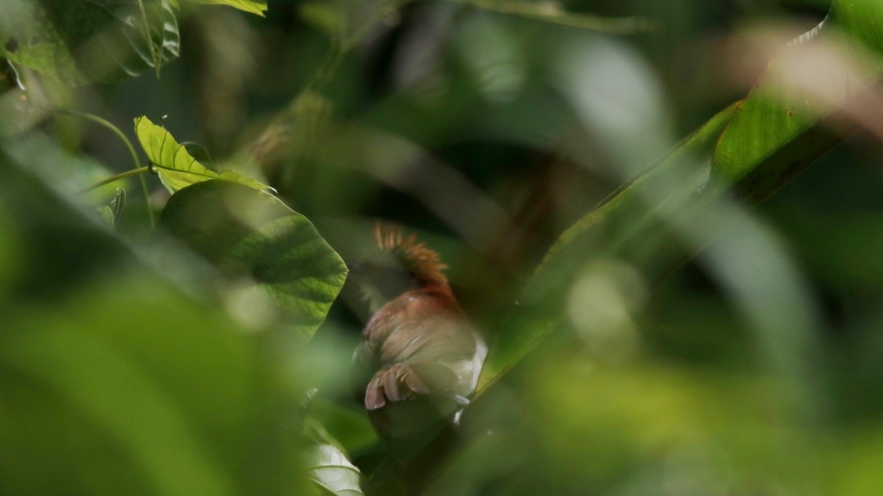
### What's the depth to the green leaf at (x=584, y=242) in cm?
About 56.6cm from the camera.

### What depth would a depth sensor at the camera report for the bird at (x=414, y=345) in cm?
The depth is 60.4cm.

### Tell me the distance between the camera and the spot at pixel (x=309, y=292). Use cm.
Maybe 51.4cm.

### please estimate depth for the spot at pixel (x=39, y=53)
Use cm.
It's 55.0cm away.

### What's the distance to the spot at pixel (x=6, y=413) from the camera position in cm?
Roughly 33.6cm from the viewpoint.

### What's the spatial distance between the green leaf at (x=584, y=242) and the bird at (x=414, y=345) in cm?
Somewhere around 9.4cm.

### In this picture, how far from the camera is the spot at pixel (x=116, y=305) in cm?
32.3cm, roughly.

